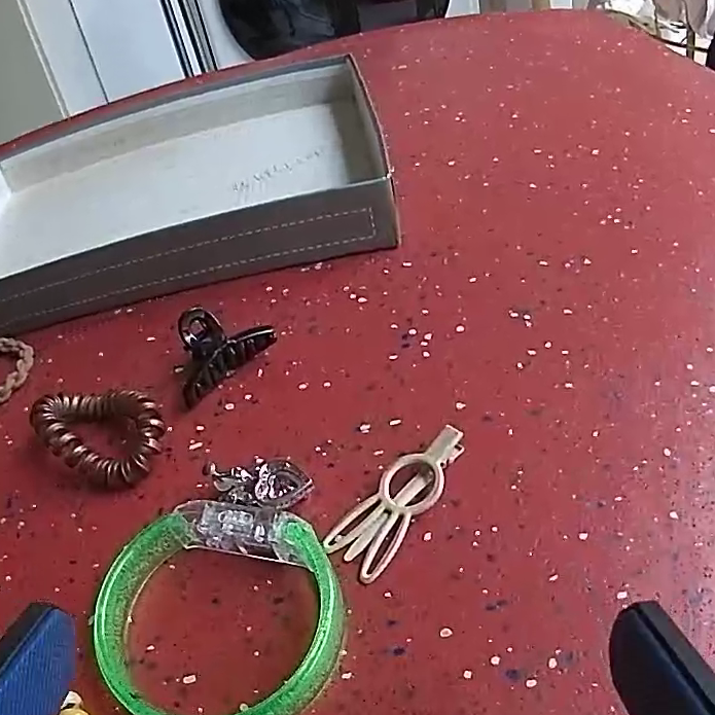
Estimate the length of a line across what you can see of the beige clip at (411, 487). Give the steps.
True size ≈ 5.3 cm
Edges: (347, 561), (460, 432)
Apparent size = sqrt((460 - 347)^2 + (561 - 432)^2) = 171 px
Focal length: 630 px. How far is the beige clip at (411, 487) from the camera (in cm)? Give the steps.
Depth = focal length * true size / apparent size = 630 * 5.3 / 171 = 19.5 cm
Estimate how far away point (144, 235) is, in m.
0.264
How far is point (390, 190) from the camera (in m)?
0.261
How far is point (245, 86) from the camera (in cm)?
40.4
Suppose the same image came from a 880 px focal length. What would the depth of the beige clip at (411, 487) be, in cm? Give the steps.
Depth = focal length * true size / apparent size = 880 * 5.3 / 171 = 27.3 cm
